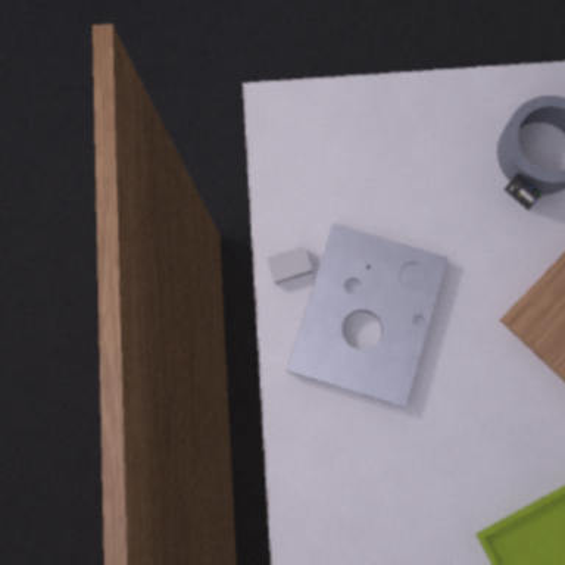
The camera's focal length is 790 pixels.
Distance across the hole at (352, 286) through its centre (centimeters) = 1.9
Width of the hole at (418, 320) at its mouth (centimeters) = 1.3
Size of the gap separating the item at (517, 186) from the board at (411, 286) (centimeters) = 10.8
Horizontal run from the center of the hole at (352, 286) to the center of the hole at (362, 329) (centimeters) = 4.9
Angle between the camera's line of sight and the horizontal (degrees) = 79
